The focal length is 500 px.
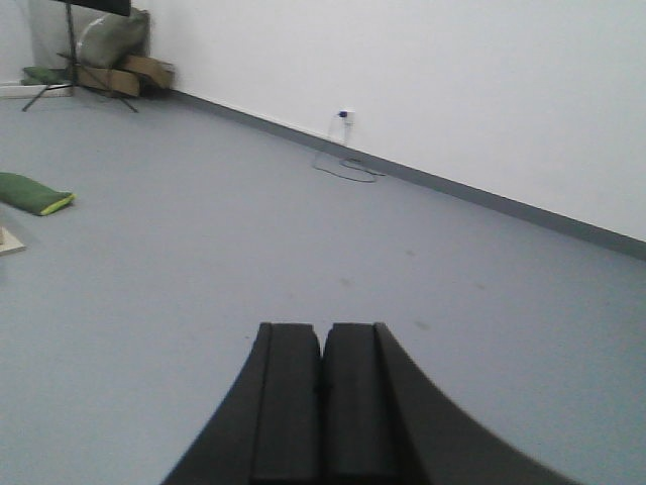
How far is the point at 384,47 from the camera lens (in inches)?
131.63

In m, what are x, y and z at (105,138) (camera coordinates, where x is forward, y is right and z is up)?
(3.448, -1.465, 0.598)

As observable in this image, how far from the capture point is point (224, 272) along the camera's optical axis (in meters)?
1.982

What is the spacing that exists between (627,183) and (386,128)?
149.2 centimetres

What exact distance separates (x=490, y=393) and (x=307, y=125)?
9.191 ft

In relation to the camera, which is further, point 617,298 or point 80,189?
point 80,189

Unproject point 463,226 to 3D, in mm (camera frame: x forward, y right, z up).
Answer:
(2742, 782, -1)

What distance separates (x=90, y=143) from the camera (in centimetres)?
331.4

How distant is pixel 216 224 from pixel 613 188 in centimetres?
211.5

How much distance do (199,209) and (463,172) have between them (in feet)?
5.575

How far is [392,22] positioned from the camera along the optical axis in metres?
3.266

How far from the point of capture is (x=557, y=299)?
2113 mm

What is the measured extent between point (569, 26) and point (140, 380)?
264.3 centimetres

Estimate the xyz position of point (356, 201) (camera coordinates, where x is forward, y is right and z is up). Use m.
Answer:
(2.898, 0.210, 0.145)

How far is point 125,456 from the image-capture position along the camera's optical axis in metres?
1.161

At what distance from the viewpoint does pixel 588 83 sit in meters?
2.669

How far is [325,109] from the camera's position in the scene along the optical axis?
377.6 centimetres

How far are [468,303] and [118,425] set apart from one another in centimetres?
133.1

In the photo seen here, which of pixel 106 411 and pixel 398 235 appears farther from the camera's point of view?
pixel 398 235

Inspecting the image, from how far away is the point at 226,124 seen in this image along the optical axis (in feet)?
13.932

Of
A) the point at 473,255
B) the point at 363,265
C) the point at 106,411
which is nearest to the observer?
the point at 106,411

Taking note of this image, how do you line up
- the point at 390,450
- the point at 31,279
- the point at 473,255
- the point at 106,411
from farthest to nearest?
1. the point at 473,255
2. the point at 31,279
3. the point at 106,411
4. the point at 390,450

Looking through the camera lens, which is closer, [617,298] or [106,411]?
[106,411]
